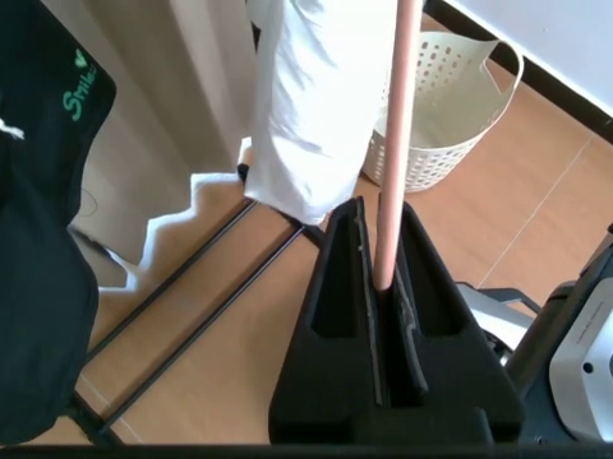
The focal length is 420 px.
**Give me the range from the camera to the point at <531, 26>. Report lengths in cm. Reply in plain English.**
The range from the camera to the point at <531, 26> is 138.3 cm.

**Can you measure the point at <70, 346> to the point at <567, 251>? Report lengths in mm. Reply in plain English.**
In the real scene, the point at <70, 346> and the point at <567, 251> are separated by 1398 mm, point to point.

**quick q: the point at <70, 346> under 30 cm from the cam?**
Nope.

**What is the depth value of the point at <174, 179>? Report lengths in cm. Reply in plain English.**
Looking through the camera, the point at <174, 179> is about 112.6 cm away.

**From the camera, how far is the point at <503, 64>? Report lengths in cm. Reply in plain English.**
Looking through the camera, the point at <503, 64> is about 145.1 cm away.

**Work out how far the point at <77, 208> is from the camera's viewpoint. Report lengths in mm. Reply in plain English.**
From where the picture was taken, the point at <77, 208> is about 647 mm away.

